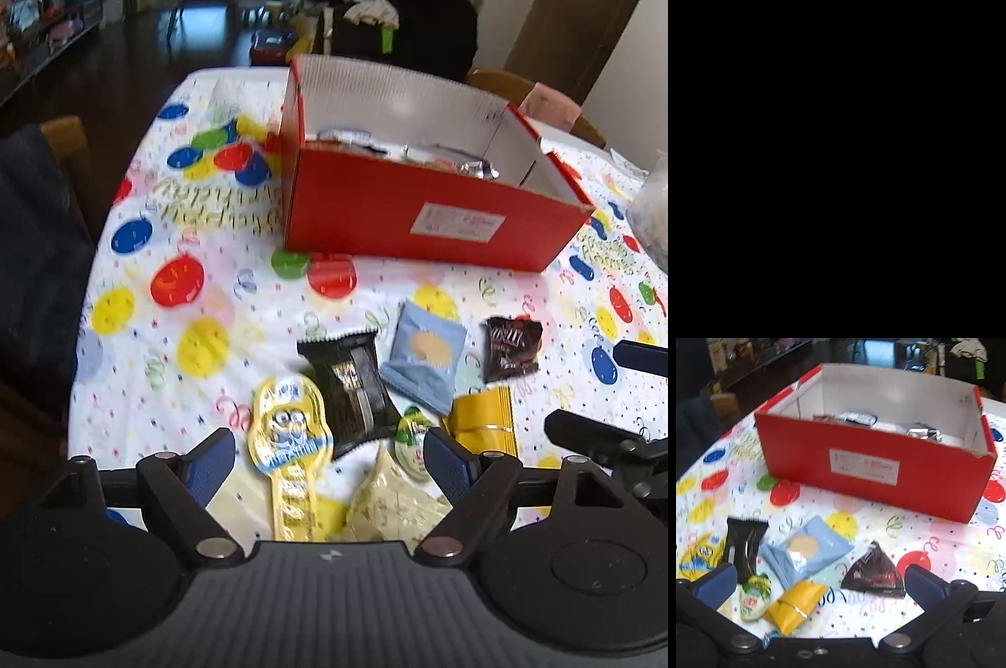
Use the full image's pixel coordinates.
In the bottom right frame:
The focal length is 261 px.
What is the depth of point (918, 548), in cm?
27.3
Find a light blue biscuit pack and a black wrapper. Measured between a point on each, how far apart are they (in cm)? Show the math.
Light blue biscuit pack: at (806, 550), depth ≈ 26.7 cm
Black wrapper: at (745, 547), depth ≈ 26.4 cm
Gap across the image ≈ 6.5 cm
Depth gap = 26.7 − 26.4 = 0.3 cm
Straight-line distance = √(gap across the image² + depth gap²) = √(6.5² + 0.3²) = 6.5 cm
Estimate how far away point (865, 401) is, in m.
0.448
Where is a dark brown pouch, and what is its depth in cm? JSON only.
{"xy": [875, 573], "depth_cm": 22.7}
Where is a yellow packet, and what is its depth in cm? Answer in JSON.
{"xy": [796, 604], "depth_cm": 20.9}
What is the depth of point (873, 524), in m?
0.302
